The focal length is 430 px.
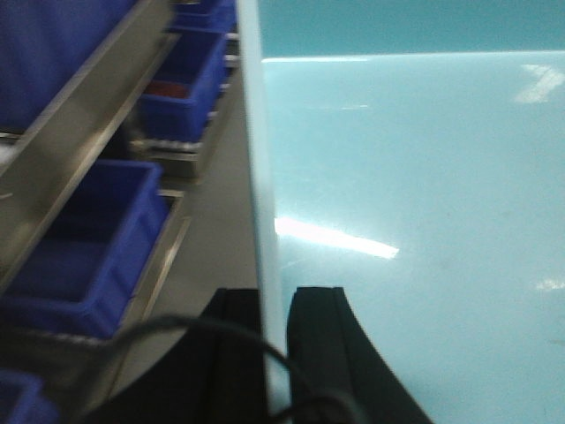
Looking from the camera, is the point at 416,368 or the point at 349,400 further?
the point at 416,368

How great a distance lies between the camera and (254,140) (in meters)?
0.123

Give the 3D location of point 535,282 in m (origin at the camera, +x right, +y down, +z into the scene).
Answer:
(0.115, 0.039, 0.192)

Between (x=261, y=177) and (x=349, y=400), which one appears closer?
(x=349, y=400)

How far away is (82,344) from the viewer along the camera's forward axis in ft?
3.022

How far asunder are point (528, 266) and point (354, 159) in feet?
0.295

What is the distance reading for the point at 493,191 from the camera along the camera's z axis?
20.7 centimetres

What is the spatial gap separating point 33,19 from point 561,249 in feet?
1.792

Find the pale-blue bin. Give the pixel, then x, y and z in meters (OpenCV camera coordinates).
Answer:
(397, 177), at (0.060, -0.007, 0.207)

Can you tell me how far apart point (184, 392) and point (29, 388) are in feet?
2.625

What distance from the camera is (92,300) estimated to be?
82.6 centimetres

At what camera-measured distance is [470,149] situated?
21.4 centimetres

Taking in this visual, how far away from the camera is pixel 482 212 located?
0.664 ft

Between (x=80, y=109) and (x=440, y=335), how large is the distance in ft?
1.780

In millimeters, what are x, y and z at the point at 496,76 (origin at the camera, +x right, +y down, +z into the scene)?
(117, -60, 228)

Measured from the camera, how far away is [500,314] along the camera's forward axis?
0.595 ft

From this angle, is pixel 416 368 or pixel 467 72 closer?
pixel 416 368

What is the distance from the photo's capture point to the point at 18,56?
0.485 metres
